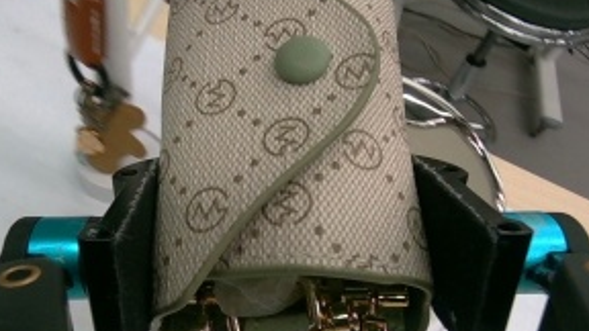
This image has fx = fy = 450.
the pouch distance to camera - 3.6in.
required jaw opening for the green snap button - 0.4in.
distance between the green snap button near column 303, row 62 and the pouch near column 281, row 123 - 0.5in.
the green snap button z-depth - 3.6in.
